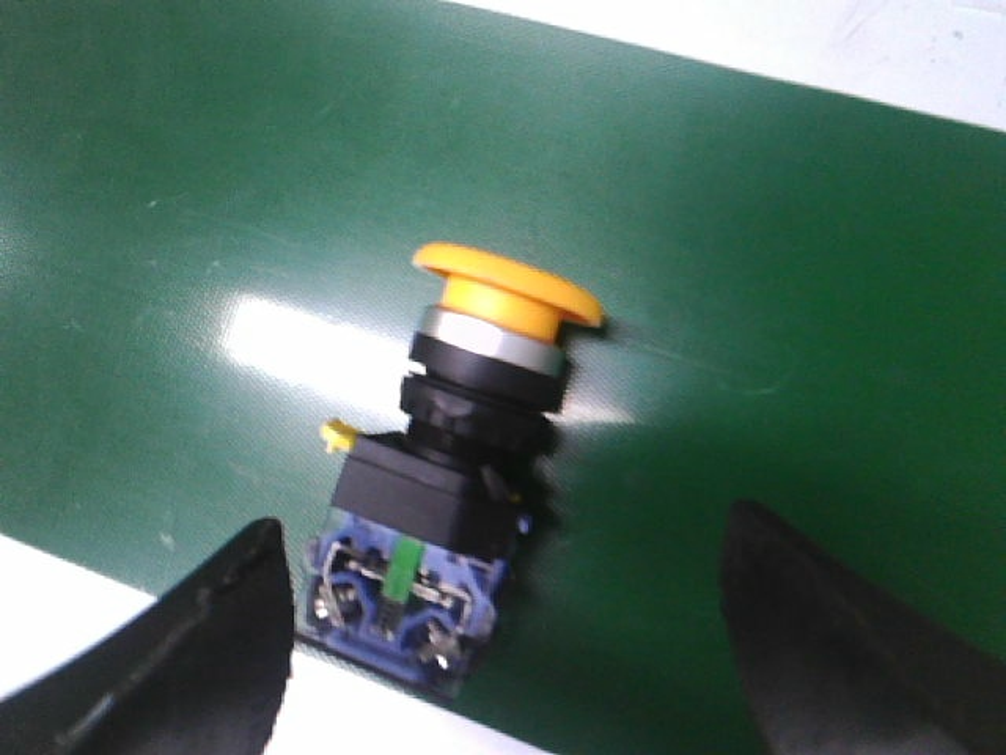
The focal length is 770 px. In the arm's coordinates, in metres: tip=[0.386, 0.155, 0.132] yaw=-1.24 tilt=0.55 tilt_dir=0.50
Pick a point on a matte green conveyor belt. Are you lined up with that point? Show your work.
Matte green conveyor belt: at (788, 247)
Where the gripper would land: (541, 551)
Error right in the picture ~ 0.055 m
Error up in the picture ~ 0.062 m
Picture right, in the arm's axes = (cos(yaw), sin(yaw)) = (cos(-1.24), sin(-1.24)) = (0.325, -0.946)
Picture up, in the arm's axes = (-sin(yaw), cos(yaw)) = (0.946, 0.325)
Move = error right * picture right + error up * picture up = 0.055 * (0.325, -0.946) + 0.062 * (0.946, 0.325) = (0.077, -0.032) m
Goal = tip + move = (0.386, 0.155) + (0.077, -0.032) = (0.463, 0.123) m
Length of the move = sqrt(0.077**2 + (-0.032)**2) = 0.083 m
Lined up (within 0.02 m)? 0.083 >= 0.02, so no
